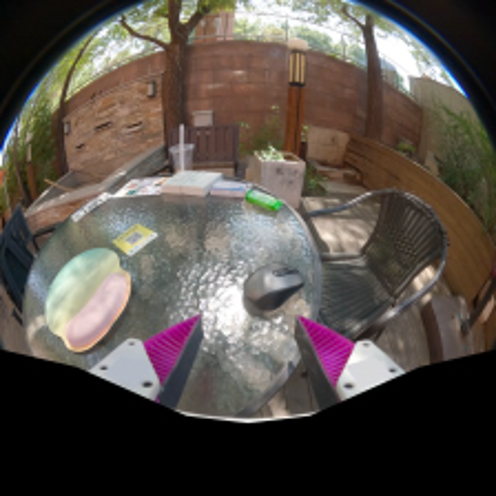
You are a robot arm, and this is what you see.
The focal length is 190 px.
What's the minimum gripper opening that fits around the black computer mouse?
Something like 5.8cm.
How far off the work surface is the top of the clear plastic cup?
It reaches 11.0cm.
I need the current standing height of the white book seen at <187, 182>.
Its top is 2.9cm up.
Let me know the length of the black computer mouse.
Maybe 8.6cm.
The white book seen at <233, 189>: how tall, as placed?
I'd say 2.0cm.
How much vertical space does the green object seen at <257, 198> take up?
It stands 1.9cm high.
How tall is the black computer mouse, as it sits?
It's 3.5cm tall.
